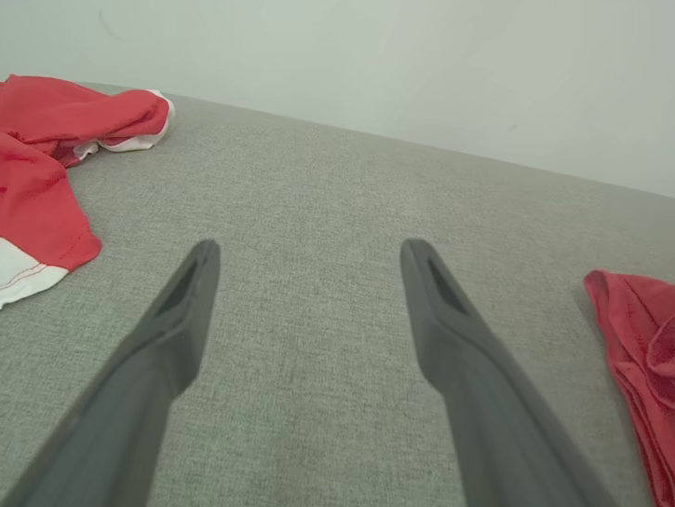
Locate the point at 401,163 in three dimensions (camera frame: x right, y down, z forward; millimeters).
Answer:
(57, -80, 403)

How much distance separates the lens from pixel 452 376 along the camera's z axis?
8.1cm

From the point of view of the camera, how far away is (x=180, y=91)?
60.6 centimetres

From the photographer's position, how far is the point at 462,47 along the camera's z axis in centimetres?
57.7

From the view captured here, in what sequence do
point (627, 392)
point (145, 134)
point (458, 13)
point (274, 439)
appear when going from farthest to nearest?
point (458, 13) → point (145, 134) → point (627, 392) → point (274, 439)

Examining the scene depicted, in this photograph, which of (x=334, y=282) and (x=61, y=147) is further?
(x=61, y=147)

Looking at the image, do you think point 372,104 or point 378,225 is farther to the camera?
point 372,104

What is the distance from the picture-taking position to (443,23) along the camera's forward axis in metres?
0.563

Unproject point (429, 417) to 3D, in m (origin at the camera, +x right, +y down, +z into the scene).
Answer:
(0.041, 0.072, 0.203)

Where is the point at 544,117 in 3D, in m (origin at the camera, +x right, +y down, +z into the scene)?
(0.284, -0.187, 0.628)

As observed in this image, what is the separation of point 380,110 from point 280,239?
41.0 cm

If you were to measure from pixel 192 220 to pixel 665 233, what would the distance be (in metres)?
0.390

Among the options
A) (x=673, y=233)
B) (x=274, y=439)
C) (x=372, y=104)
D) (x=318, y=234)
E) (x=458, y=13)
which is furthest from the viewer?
(x=372, y=104)

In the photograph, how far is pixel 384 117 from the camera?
24.72 inches

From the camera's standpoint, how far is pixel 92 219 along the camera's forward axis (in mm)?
255

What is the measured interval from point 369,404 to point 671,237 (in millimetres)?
340

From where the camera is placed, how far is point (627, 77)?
0.596 meters

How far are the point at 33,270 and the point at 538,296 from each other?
11.08 inches

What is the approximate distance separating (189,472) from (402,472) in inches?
3.31

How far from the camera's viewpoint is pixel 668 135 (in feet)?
2.092

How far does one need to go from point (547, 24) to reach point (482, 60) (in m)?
0.085

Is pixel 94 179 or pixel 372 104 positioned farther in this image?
pixel 372 104

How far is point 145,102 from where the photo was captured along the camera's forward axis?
323 millimetres
